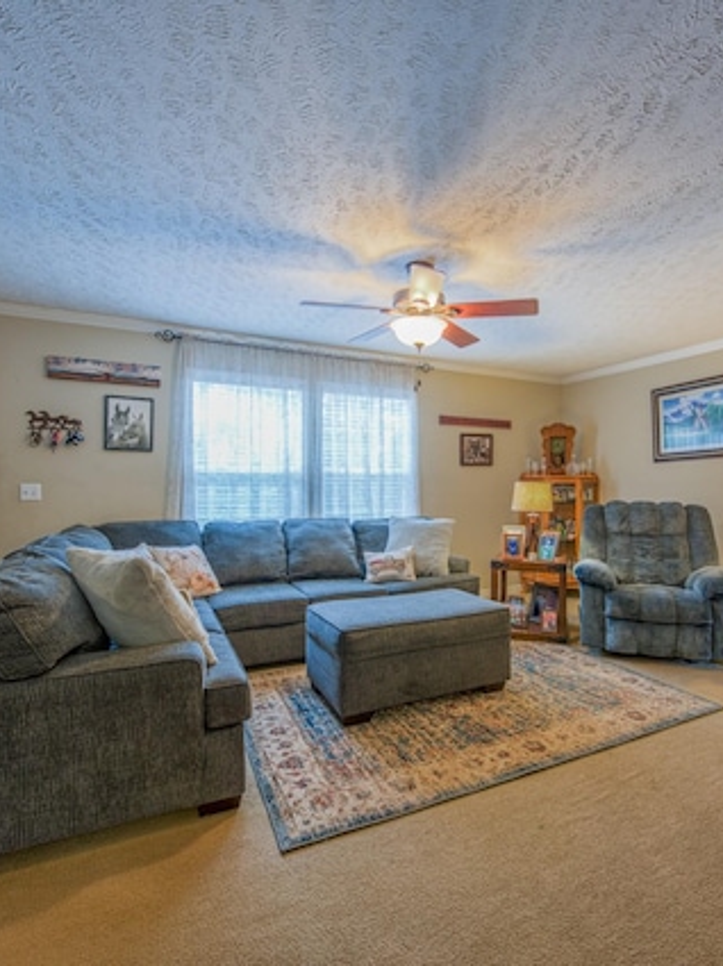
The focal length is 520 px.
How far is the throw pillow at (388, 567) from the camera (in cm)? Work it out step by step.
Edge pixels: (365, 565), (415, 565)
True size ~ 38.5 cm
Apparent size = 415 - 365 = 50 px
Distance = focal length * true size / apparent size = 520 * 38.5 / 50 = 400.4 cm
